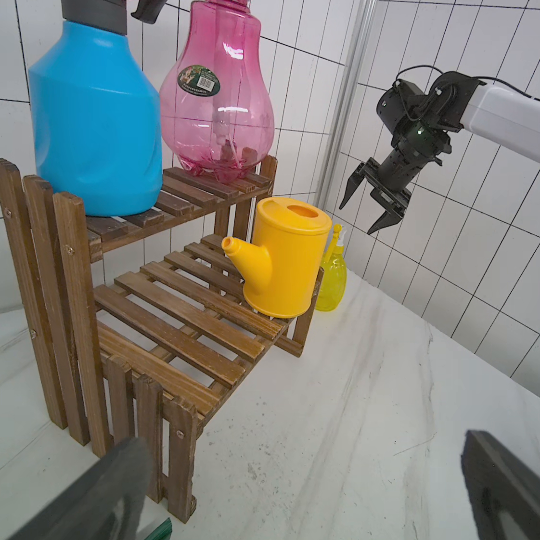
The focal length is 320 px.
gripper tip distance to the yellow watering can	29.1 cm
fingertip-to-pink sprayer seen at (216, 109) lateral offset	8.0 cm left
remaining stroke from the jaw tips to the pink sprayer	31.6 cm
